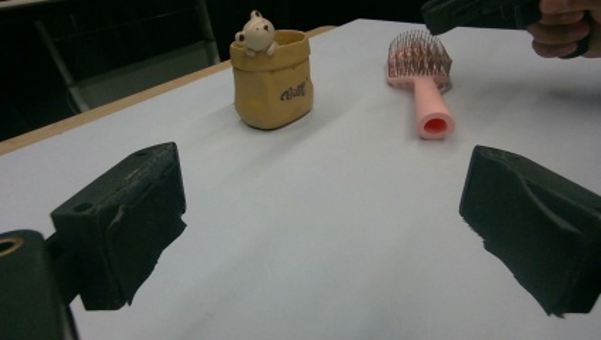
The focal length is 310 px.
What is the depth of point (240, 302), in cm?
16.2
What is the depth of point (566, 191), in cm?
6.5
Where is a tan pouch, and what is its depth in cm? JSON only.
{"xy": [272, 77], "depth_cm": 28.1}
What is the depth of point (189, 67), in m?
1.812
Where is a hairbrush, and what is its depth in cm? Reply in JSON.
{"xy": [418, 68], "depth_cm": 35.2}
